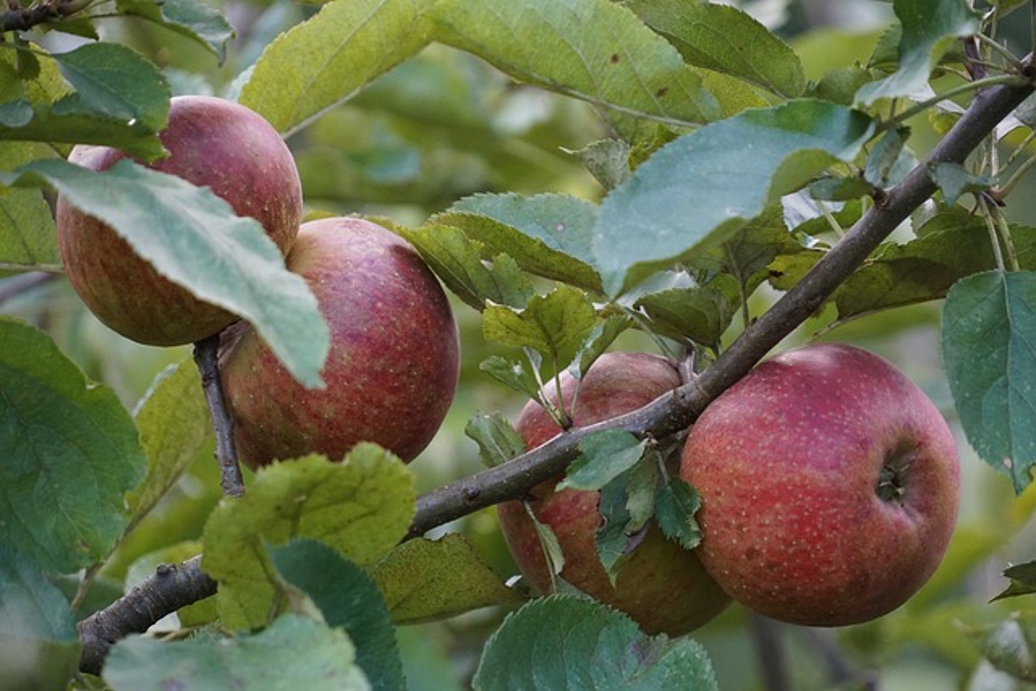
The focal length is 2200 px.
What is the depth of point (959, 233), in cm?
57.3
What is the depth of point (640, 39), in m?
0.575
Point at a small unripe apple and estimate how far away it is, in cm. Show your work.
Location: (824, 486)
Endpoints: (821, 343), (827, 625)
Span in pixels = sqrt((827 - 821)**2 + (625 - 343)**2) = 282 px
Actual span ~ 7.3 cm
Distance = focal length * actual span / span in pixels = 2200 * 7.3 / 282 = 57.0 cm
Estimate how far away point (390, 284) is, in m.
0.590
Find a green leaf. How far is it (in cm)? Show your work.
Location: (717, 183)
Endpoints: (594, 254), (860, 112)
Span in pixels = sqrt((860 - 594)**2 + (254 - 112)**2) = 302 px
Actual span ~ 6.9 cm
Distance = focal length * actual span / span in pixels = 2200 * 6.9 / 302 = 50.3 cm
